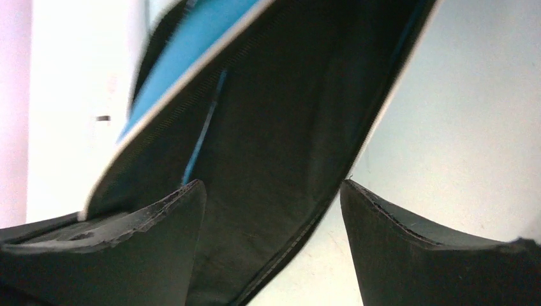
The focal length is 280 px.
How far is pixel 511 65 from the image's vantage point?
0.688 ft

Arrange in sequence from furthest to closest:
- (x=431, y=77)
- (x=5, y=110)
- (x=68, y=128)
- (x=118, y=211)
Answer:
(x=5, y=110)
(x=68, y=128)
(x=431, y=77)
(x=118, y=211)

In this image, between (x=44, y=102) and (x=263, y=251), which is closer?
(x=263, y=251)

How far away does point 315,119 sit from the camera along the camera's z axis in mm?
278

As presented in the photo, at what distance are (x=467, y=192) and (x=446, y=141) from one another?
0.045 metres

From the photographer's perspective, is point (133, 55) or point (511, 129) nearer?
point (511, 129)

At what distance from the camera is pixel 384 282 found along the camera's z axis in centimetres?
9.1

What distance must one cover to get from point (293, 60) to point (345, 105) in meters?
0.070

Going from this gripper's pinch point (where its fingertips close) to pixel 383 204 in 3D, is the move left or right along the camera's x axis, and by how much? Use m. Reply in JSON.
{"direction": "right", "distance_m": 0.043}

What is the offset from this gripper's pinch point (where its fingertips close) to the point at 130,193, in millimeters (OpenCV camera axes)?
(-104, 12, 51)

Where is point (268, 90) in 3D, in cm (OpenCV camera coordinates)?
(-0.5, -6.8, 29.5)

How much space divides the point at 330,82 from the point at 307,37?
50mm

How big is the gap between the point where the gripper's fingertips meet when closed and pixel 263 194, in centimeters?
16.2

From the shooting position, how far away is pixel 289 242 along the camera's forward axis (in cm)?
30.0

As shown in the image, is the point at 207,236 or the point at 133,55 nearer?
the point at 207,236

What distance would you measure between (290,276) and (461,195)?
18.6 centimetres

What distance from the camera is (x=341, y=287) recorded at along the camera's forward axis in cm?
27.6

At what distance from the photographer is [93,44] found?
17.72 inches

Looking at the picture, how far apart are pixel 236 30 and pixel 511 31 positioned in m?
0.212

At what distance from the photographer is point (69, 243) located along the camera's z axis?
0.070 m

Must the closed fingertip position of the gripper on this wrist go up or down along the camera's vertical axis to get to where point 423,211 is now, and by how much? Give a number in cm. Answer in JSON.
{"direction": "down", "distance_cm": 3.4}

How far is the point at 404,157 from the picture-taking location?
24.6 centimetres

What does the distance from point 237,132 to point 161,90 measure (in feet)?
0.489

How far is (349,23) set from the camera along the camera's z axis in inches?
10.07

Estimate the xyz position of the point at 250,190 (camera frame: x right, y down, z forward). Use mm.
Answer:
(-26, 42, 315)

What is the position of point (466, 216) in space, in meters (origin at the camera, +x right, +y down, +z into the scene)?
(0.161, 0.052, 0.226)

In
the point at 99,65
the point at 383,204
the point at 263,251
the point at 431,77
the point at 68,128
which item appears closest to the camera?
the point at 383,204
